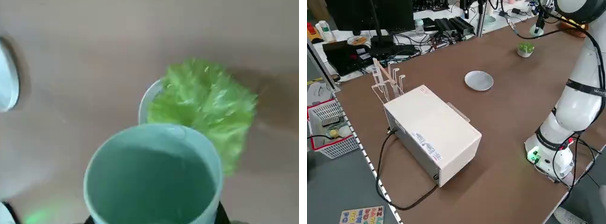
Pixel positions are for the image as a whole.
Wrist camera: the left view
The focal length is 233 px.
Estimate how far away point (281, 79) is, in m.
0.245
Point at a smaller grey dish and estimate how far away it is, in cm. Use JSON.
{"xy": [147, 102], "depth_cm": 28.4}
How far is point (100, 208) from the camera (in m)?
0.123
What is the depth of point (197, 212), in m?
0.151
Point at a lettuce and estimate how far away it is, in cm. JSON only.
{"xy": [205, 106], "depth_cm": 23.2}
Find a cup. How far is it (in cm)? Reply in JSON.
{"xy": [153, 187], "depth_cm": 15.4}
